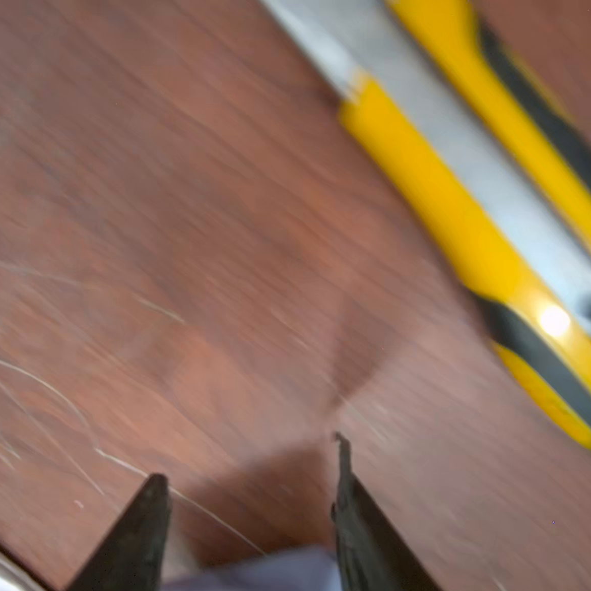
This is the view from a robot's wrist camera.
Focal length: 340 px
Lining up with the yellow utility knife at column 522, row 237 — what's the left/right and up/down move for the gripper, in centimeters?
Right: 5.6 cm, up: 6.7 cm
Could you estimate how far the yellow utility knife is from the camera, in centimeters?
7.2 cm
